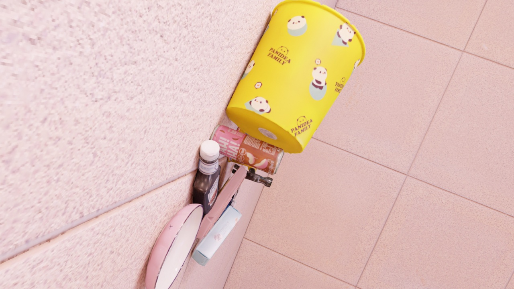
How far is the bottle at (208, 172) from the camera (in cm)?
75.3
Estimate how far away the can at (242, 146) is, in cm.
75.2
